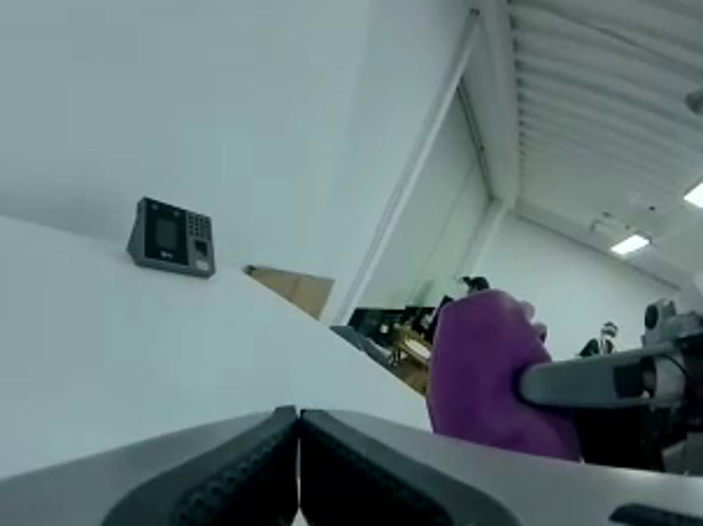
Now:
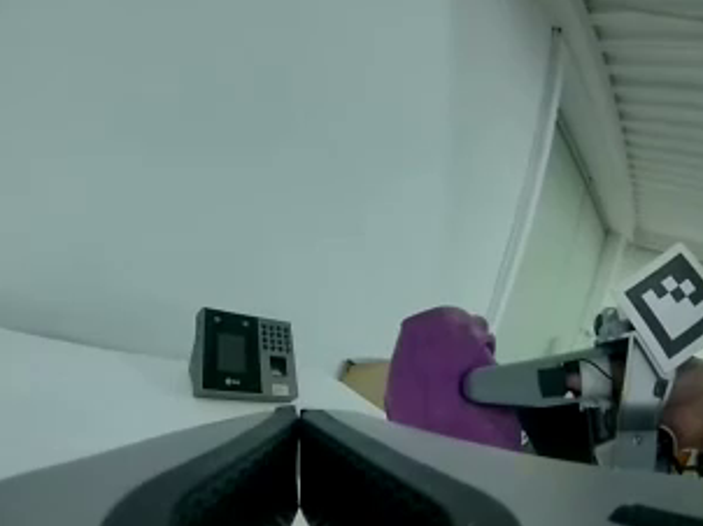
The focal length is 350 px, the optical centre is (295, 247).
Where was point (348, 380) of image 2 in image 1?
[255, 277]
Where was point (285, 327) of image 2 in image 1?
[206, 220]
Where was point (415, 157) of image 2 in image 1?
[324, 101]
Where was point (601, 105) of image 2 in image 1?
[503, 86]
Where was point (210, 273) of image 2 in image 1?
[150, 167]
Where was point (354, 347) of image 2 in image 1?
[258, 257]
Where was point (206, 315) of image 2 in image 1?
[146, 203]
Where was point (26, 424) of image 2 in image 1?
[18, 269]
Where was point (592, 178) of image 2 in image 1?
[484, 148]
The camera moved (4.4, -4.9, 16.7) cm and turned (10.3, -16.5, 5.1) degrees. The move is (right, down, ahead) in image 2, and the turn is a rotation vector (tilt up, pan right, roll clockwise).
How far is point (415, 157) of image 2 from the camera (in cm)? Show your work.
Same point in image 1: (324, 101)
Lens distortion: small
Corrected for the turn = (324, 101) rotated by (-10.3, 16.5, -5.1) degrees = (415, 158)
Shift in y = 158 - 157 = 1 px, too small to triangulate
Depth by eye: about 96.5 cm
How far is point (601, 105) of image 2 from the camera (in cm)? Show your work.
Same point in image 1: (503, 86)
Lens distortion: too large to triangulate
Depth by eye: about 180.2 cm
